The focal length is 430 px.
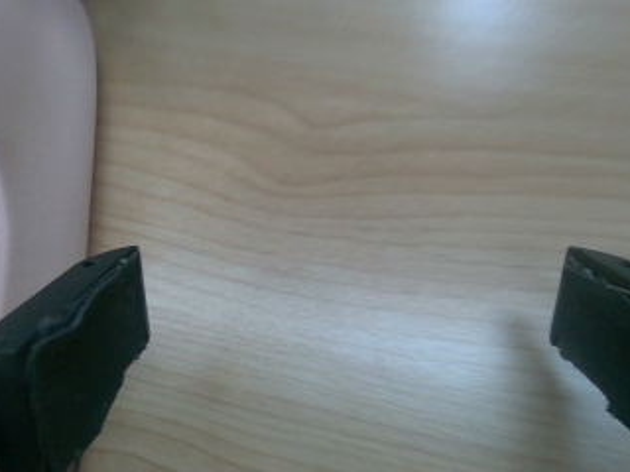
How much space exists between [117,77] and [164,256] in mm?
90

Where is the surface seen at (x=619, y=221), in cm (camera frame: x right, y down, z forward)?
(8.7, -0.4, 12.2)

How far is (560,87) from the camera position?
147 mm

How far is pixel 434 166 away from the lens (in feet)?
0.448

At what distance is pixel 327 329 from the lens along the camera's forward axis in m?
0.115

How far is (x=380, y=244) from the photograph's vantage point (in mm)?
125

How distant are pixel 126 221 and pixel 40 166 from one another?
0.029m

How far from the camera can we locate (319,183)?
138 millimetres

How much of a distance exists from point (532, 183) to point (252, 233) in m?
0.086

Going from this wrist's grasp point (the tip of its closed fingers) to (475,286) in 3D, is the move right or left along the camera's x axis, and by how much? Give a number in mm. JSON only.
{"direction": "right", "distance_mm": 36}

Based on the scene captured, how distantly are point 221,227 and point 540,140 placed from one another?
0.346 feet

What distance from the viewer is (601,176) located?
0.130m

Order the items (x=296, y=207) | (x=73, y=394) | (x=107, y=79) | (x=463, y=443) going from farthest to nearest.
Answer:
1. (x=107, y=79)
2. (x=296, y=207)
3. (x=463, y=443)
4. (x=73, y=394)

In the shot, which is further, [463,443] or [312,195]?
[312,195]

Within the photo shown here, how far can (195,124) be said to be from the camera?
0.511ft

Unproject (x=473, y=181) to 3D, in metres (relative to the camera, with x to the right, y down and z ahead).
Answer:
(0.049, -0.017, 0.132)

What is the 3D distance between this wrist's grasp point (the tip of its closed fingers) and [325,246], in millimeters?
16

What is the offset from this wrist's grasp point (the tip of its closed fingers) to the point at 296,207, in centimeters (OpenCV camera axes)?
(-1.3, -1.5, 2.2)

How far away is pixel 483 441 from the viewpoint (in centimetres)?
9.9

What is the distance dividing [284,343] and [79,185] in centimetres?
8.4

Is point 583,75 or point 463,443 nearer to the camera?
point 463,443

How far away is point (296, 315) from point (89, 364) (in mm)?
59

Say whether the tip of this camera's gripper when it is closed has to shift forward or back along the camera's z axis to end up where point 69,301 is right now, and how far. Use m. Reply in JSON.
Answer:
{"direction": "back", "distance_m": 0.047}

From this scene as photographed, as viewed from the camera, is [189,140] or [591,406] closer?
[591,406]

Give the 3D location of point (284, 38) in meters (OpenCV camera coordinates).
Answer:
(-0.012, -0.081, 0.174)

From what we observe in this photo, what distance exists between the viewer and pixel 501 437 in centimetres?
9.9

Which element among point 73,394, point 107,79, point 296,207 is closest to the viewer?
point 73,394
